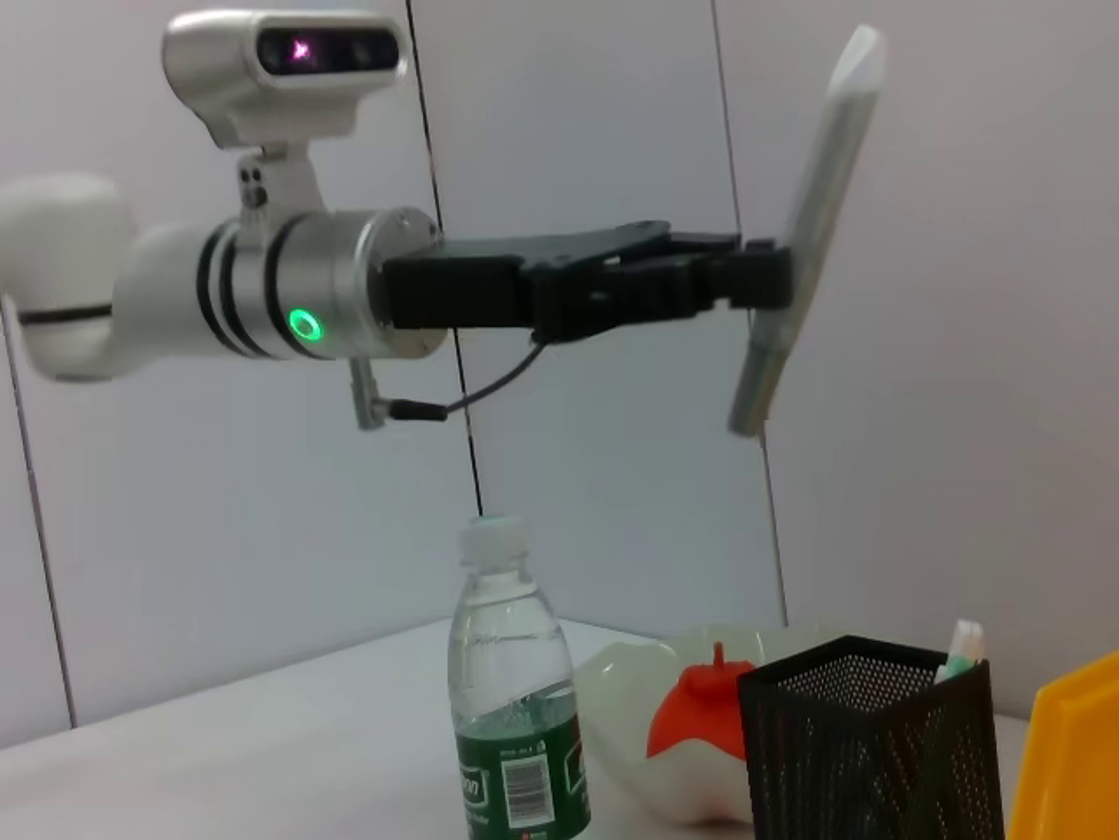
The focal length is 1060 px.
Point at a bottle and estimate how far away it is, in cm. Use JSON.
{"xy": [511, 672], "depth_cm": 48.6}
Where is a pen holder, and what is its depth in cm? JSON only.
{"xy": [864, 751], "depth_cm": 38.4}
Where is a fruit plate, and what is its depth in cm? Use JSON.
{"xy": [693, 783], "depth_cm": 52.0}
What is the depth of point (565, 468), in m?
0.962
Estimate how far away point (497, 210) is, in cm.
98.2
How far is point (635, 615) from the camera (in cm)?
91.8
